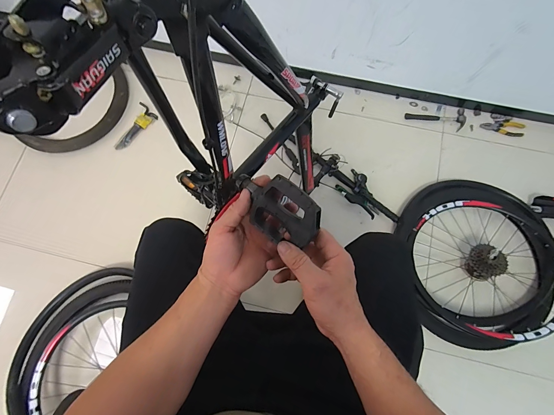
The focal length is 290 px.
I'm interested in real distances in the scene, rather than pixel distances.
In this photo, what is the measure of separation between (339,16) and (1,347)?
177.2 centimetres

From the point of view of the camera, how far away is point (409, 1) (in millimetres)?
835

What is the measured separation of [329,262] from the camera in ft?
1.149

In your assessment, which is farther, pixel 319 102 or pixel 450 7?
pixel 450 7

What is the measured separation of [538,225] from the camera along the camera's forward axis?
0.969 meters

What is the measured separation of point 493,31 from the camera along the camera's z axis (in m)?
0.845

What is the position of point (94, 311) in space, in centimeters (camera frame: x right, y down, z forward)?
(-56.8, 32.5, 90.6)

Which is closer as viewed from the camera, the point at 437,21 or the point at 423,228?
the point at 437,21

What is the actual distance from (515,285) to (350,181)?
665 mm

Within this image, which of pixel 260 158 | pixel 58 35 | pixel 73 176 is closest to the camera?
pixel 58 35

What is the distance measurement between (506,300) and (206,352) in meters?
0.993

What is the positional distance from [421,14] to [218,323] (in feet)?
3.291

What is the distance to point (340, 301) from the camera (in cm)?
32.1

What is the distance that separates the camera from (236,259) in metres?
0.378

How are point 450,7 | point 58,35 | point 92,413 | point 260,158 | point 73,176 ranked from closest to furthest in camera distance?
point 58,35
point 92,413
point 260,158
point 450,7
point 73,176

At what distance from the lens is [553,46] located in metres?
0.852

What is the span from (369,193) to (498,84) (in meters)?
0.568

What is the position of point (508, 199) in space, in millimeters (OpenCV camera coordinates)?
(819, -28, 1026)

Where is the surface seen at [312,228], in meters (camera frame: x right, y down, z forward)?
(0.042, 0.024, 0.339)

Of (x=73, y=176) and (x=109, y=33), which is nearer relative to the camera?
(x=109, y=33)

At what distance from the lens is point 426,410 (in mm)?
296

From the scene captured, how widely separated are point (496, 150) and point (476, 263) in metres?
0.481

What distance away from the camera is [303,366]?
495 millimetres
